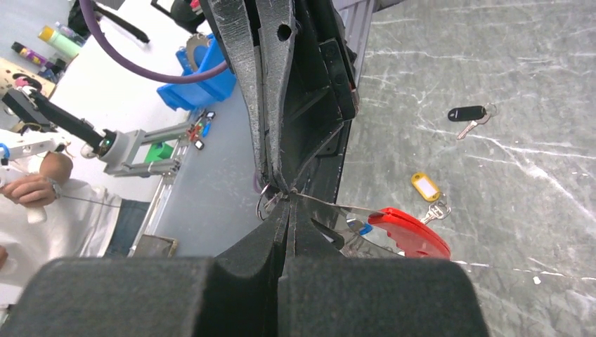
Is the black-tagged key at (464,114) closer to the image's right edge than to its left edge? yes
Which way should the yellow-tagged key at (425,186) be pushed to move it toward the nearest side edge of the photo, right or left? right
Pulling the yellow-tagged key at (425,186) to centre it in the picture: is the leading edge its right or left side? left
